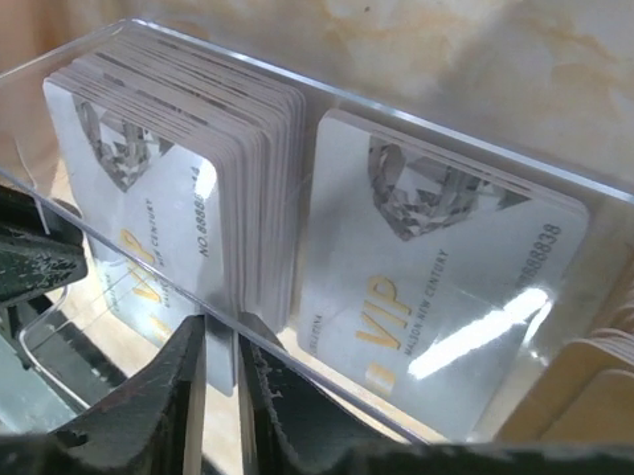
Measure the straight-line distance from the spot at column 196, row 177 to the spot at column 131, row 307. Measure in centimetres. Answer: Looks like 7.4 centimetres.
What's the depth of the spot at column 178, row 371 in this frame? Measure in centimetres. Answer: Depth: 9.8 centimetres.
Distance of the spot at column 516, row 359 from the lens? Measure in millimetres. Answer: 131 millimetres.
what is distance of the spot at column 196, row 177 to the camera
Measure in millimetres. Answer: Approximately 113 millimetres.
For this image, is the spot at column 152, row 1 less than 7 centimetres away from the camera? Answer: no
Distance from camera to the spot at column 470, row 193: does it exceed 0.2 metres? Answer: no
